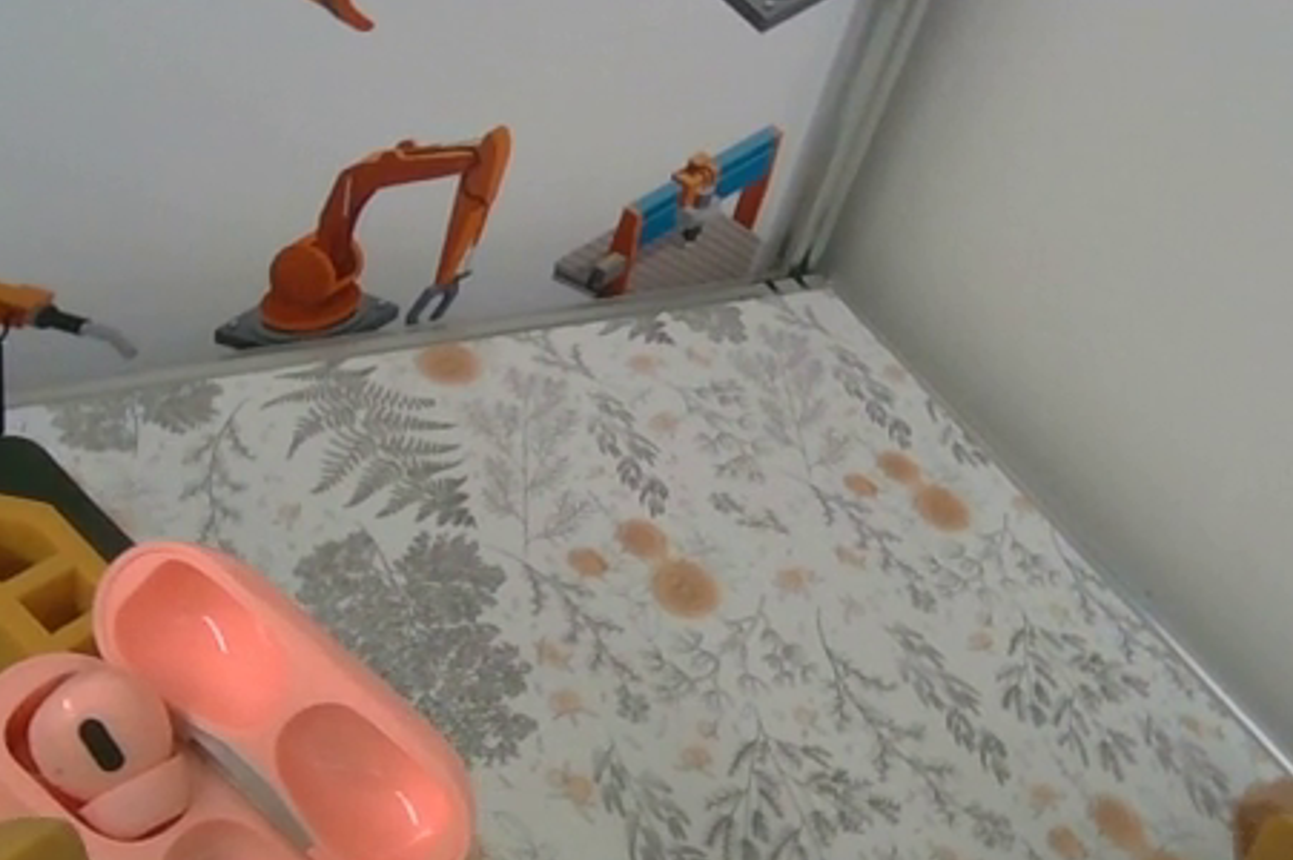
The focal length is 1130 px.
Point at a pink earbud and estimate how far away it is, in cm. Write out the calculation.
Location: (101, 732)
Endpoints: (53, 692), (176, 815)
Span in the image = √((176 - 53)² + (815 - 692)²) = 174 px
True span ≈ 2.2 cm
Depth = focal length · true span / span in the image = 1130 · 2.2 / 174 = 14.3 cm
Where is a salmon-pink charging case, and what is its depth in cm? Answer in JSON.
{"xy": [331, 804], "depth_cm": 14.6}
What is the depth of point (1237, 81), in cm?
65.3
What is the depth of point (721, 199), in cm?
88.5
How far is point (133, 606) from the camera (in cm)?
14.8
